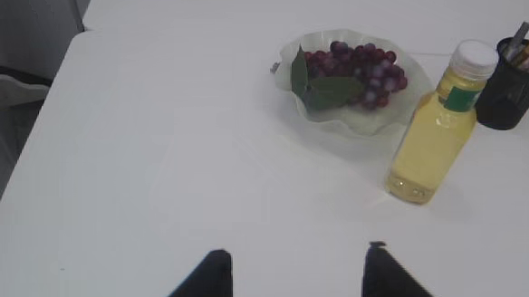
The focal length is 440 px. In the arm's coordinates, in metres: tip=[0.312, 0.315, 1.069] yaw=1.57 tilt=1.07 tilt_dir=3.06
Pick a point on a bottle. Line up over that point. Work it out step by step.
Bottle: at (441, 126)
Where the gripper would land: below the picture
Offset right in the picture: about 0.177 m
Offset up in the picture: about 0.267 m
Picture right, in the arm's axes = (cos(yaw), sin(yaw)) = (cos(1.57), sin(1.57)) = (0.001, 1.000)
Picture up, in the arm's axes = (-sin(yaw), cos(yaw)) = (-1.000, 0.001)
Move = offset right * picture right + offset up * picture up = 0.177 * (0.001, 1.000) + 0.267 * (-1.000, 0.001) = (-0.267, 0.177) m
Target = tip + move = (0.312, 0.315) + (-0.267, 0.177) = (0.045, 0.492) m
Distance to move = sqrt((-0.267)^2 + 0.177^2) = 0.320 m
Lined up to begin with (within 0.02 m)? 0.320 >= 0.02, so no
